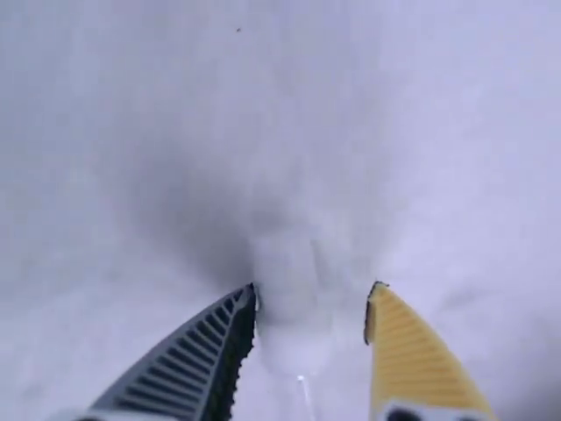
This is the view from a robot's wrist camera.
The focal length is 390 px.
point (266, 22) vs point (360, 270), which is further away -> Point (360, 270).
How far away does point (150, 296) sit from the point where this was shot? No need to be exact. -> 13 cm.
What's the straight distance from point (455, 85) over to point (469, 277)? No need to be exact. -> 7 cm.
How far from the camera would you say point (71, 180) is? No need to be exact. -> 11 cm.
